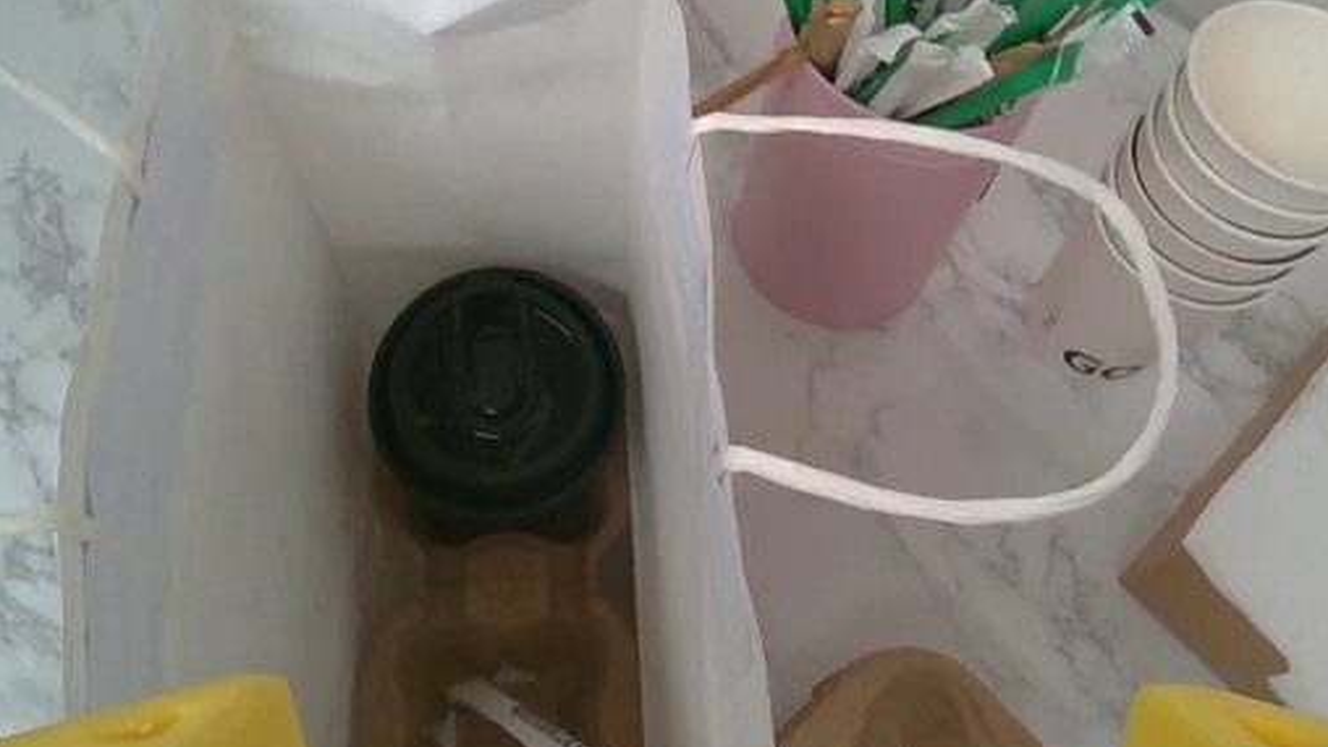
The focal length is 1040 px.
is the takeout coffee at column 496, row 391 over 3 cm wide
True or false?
True.
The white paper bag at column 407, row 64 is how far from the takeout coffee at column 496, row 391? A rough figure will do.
11 cm.
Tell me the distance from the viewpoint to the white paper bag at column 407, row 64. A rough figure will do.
28 cm.
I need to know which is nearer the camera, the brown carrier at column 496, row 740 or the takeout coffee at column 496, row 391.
The takeout coffee.
